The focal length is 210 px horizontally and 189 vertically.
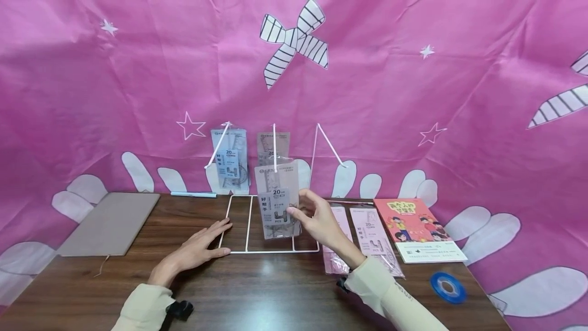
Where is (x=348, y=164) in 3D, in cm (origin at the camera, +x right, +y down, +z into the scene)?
(17.3, -0.4, 62.5)

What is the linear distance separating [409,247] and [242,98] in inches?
23.31

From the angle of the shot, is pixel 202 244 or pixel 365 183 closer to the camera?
pixel 202 244

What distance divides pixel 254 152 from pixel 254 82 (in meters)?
0.206

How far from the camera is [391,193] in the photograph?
2.372ft

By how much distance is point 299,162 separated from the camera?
615mm

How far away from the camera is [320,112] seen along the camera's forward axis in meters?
0.528

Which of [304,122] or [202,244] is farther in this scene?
[304,122]

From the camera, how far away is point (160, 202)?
0.647 m

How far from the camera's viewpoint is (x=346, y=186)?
68.8cm

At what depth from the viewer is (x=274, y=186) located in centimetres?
42.5

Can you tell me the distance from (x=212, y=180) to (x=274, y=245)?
0.274 m

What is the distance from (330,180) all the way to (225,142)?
345mm

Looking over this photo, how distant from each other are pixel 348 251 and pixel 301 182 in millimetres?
310

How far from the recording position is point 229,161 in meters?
0.562

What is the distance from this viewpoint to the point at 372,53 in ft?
1.456

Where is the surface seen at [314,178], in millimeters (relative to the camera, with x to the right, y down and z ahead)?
(79, 45, 662)

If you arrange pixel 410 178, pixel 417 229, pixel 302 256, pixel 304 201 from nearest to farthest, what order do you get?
pixel 304 201, pixel 302 256, pixel 417 229, pixel 410 178

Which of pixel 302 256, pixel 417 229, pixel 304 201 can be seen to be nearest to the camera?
pixel 304 201

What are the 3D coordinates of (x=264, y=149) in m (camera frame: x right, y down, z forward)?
(-0.064, -0.047, 0.549)

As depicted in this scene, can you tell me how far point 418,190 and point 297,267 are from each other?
487 mm

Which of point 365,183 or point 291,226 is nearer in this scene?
point 291,226

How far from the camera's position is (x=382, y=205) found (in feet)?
2.244
